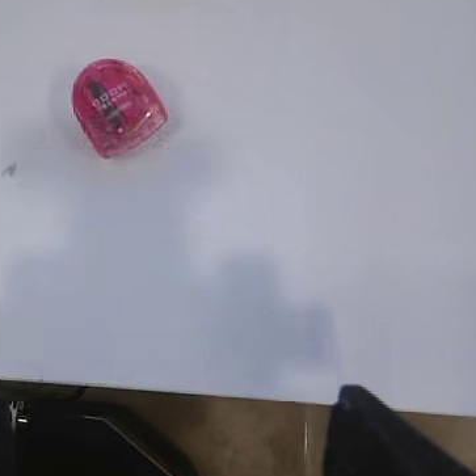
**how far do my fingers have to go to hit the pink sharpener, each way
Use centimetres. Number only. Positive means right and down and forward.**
(-1.6, -2.0, +19.2)

